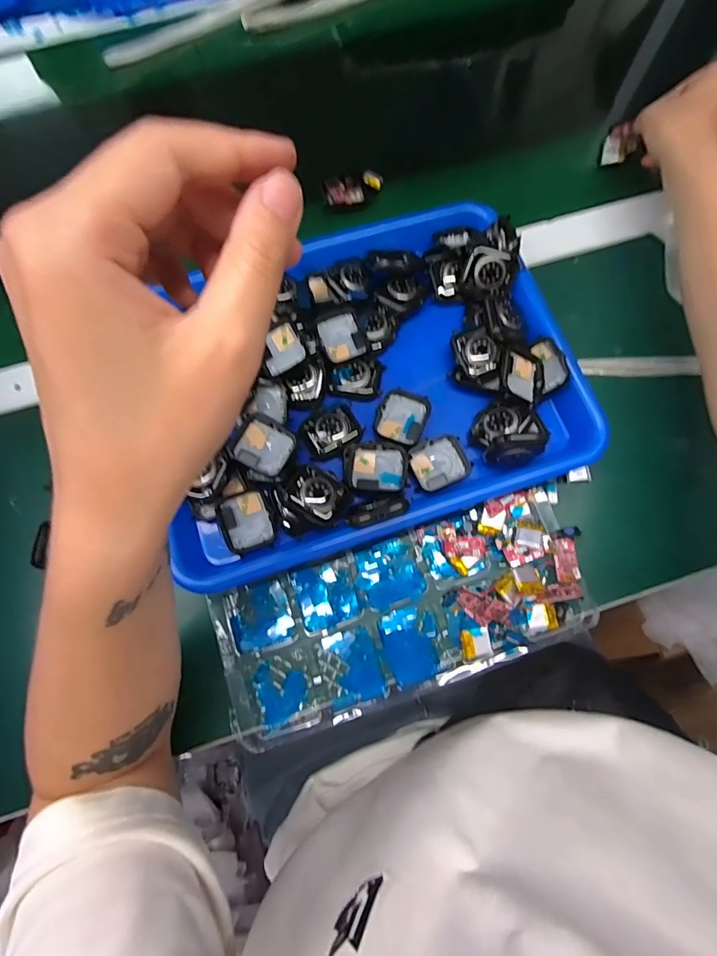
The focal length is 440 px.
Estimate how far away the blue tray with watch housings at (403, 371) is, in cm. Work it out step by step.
Edge pixels: (170, 557), (602, 408)
True span ≈ 36.0 cm
Span in the image = √((602 − 170)² + (557 − 408)²) = 457 px
Distance from the camera = focal length × true span / span in the image = 440 × 36.0 / 457 = 34.7 cm
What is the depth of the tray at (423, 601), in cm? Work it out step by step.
Edge pixels: (225, 678), (579, 557)
True span ≈ 26.9 cm
Span in the image = √((579 − 225)² + (678 − 557)²) = 374 px
Distance from the camera = focal length × true span / span in the image = 440 × 26.9 / 374 = 31.6 cm
